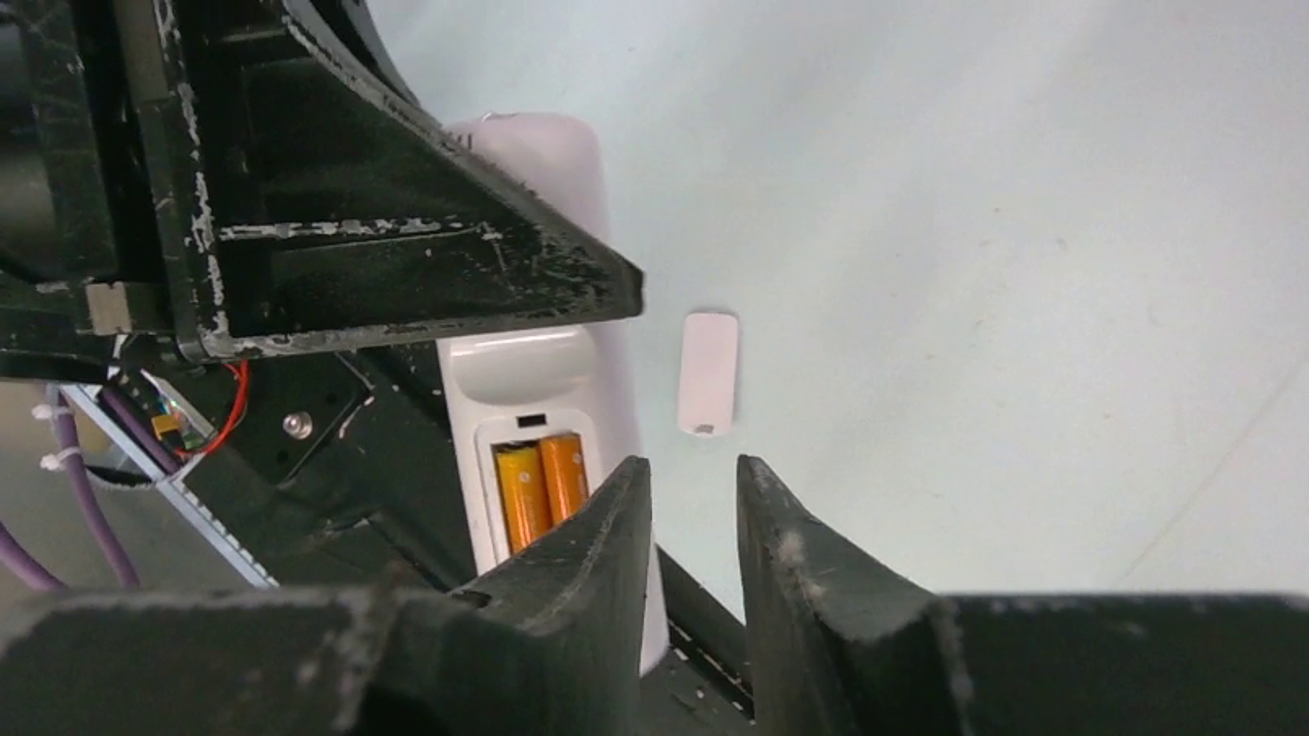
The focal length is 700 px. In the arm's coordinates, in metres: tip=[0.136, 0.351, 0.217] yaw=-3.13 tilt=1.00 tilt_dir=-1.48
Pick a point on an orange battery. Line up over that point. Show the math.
Orange battery: at (561, 454)
Spot straight below the gripper: (748, 471)
Offset right in the image ≈ -0.031 m
Offset up in the image ≈ 0.004 m
Image right, in the arm's axes = (cos(yaw), sin(yaw)) = (cos(-3.13), sin(-3.13)) = (-1.000, -0.012)
Image up, in the arm's axes = (-sin(yaw), cos(yaw)) = (0.012, -1.000)
Move = offset right × image right + offset up × image up = -0.031 × (-1.000, -0.012) + 0.004 × (0.012, -1.000) = (0.031, -0.004) m
Goal = tip + move = (0.136, 0.351) + (0.031, -0.004) = (0.167, 0.347) m
Length of the move = √(0.031² + (-0.004)²) = 0.031 m
Lined up before the move (within 0.02 m)? 0.031 ≥ 0.02, so no
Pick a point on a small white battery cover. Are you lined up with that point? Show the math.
Small white battery cover: at (711, 325)
Spot straight below the gripper: (748, 471)
Offset right in the image ≈ -0.018 m
Offset up in the image ≈ 0.073 m
Image right, in the arm's axes = (cos(yaw), sin(yaw)) = (cos(-3.13), sin(-3.13)) = (-1.000, -0.012)
Image up, in the arm's axes = (-sin(yaw), cos(yaw)) = (0.012, -1.000)
Move = offset right × image right + offset up × image up = -0.018 × (-1.000, -0.012) + 0.073 × (0.012, -1.000) = (0.019, -0.073) m
Goal = tip + move = (0.136, 0.351) + (0.019, -0.073) = (0.155, 0.278) m
Length of the move = √(0.019² + (-0.073)²) = 0.075 m
Lined up (within 0.02 m)? 0.075 ≥ 0.02, so no
